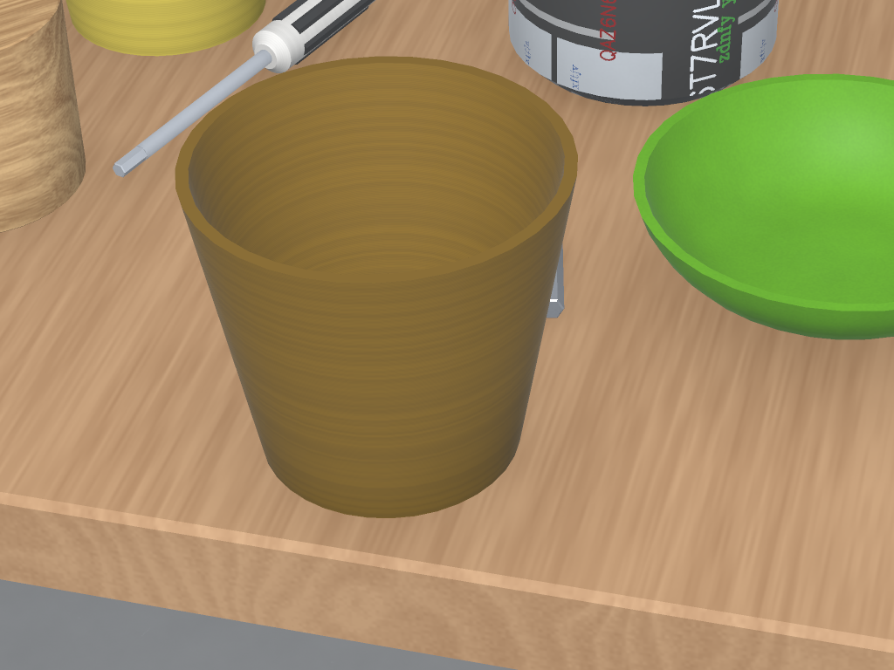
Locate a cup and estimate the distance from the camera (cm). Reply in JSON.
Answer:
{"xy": [379, 200], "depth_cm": 58.8}

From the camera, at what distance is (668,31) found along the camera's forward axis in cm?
67.7

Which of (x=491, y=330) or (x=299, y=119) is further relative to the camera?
(x=299, y=119)

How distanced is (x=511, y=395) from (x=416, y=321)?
48 millimetres

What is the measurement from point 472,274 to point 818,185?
177mm

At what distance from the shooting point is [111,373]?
23.93 inches

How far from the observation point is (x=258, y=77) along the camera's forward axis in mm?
718

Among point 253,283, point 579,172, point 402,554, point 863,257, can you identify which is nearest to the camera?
point 253,283

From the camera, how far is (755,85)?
2.144ft

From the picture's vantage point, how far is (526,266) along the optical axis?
520 millimetres

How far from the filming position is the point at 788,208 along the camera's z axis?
650mm

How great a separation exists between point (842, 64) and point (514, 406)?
8.30 inches

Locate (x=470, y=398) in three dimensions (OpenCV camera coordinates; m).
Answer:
(0.005, 0.014, 0.539)

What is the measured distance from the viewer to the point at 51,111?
2.130 feet

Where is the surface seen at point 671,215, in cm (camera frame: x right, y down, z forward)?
(5.9, -3.1, 63.0)

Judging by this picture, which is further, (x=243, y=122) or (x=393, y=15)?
(x=393, y=15)

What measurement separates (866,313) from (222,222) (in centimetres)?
15.6

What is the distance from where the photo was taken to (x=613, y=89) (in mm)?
690
